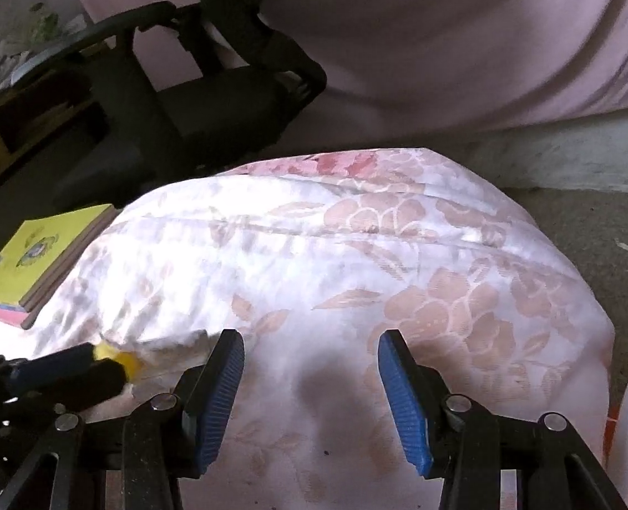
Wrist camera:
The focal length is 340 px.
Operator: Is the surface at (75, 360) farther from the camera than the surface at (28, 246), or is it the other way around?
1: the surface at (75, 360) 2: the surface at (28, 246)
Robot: 2: the surface at (28, 246)
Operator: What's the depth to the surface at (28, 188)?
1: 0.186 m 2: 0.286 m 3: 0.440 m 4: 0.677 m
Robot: 4: 0.677 m
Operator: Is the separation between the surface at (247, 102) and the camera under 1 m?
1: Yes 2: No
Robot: 1: Yes
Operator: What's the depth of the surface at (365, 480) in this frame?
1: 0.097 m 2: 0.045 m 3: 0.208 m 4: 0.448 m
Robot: 1: 0.097 m
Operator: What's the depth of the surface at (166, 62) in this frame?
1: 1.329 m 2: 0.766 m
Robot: 2: 0.766 m
